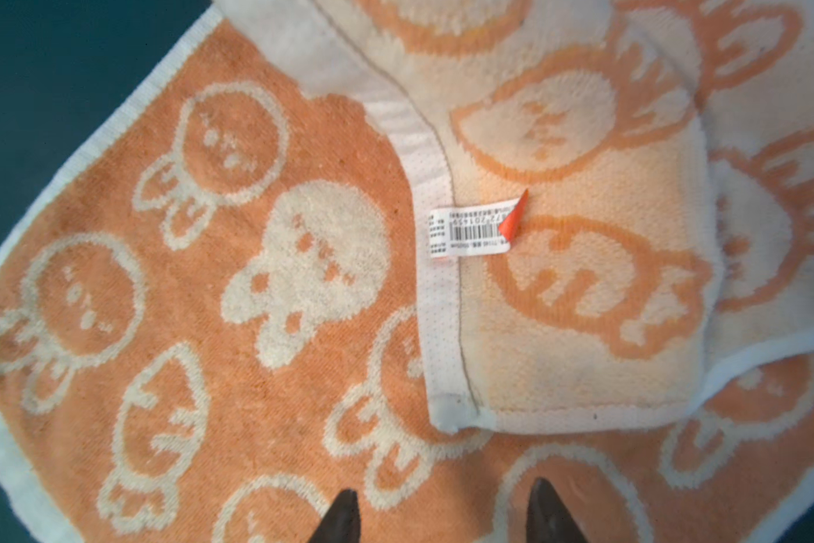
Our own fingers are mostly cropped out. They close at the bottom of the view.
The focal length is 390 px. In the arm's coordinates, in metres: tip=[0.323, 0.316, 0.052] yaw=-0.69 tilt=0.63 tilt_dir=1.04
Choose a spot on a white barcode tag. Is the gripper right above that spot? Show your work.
White barcode tag: at (465, 233)
Where the gripper would land: (432, 473)
Error right in the picture ≈ 0.013 m
Error up in the picture ≈ 0.073 m
Picture right, in the arm's axes = (cos(yaw), sin(yaw)) = (cos(-0.69), sin(-0.69)) = (0.771, -0.637)
Picture up, in the arm's axes = (-sin(yaw), cos(yaw)) = (0.637, 0.771)
Move = error right * picture right + error up * picture up = 0.013 * (0.771, -0.637) + 0.073 * (0.637, 0.771) = (0.057, 0.048) m
Goal = tip + move = (0.323, 0.316) + (0.057, 0.048) = (0.380, 0.364) m
Distance to move = sqrt(0.057^2 + 0.048^2) = 0.075 m
Lined up (within 0.02 m)? 0.075 >= 0.02, so no
